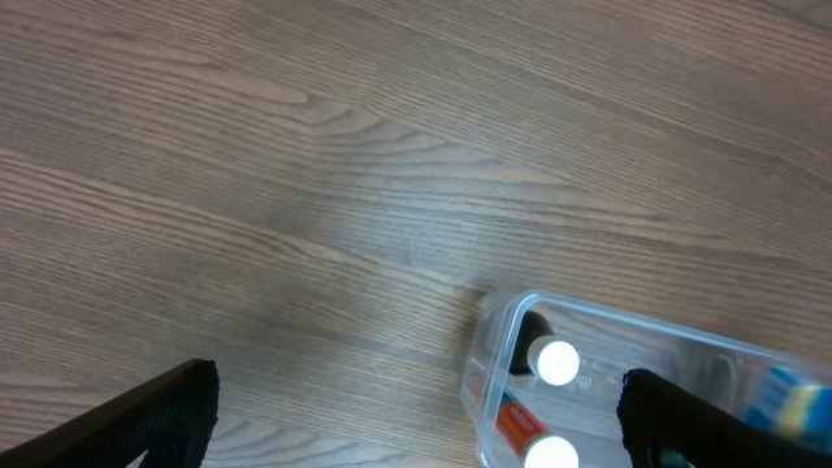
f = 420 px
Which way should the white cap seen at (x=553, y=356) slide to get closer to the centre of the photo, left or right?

left

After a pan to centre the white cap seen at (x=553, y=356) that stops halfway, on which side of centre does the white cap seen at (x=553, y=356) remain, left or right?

right

